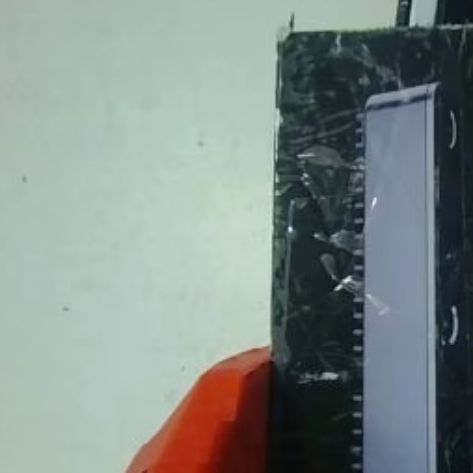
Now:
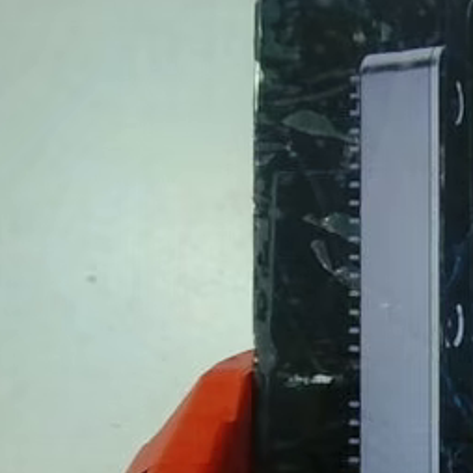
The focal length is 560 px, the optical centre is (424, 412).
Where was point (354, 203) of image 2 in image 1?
moved
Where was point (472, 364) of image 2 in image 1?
moved
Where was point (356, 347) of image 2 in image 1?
moved
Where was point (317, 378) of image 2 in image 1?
moved
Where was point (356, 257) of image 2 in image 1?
moved
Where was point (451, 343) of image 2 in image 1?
moved
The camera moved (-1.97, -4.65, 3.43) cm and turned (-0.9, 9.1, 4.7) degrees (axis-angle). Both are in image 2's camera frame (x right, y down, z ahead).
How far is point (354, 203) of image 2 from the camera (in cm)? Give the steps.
In image 1: it moved, so can't triangulate
Depth by eye ~ 10.2 cm
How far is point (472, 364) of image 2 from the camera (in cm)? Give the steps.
In image 1: it moved, so can't triangulate
Depth by eye ~ 10.2 cm
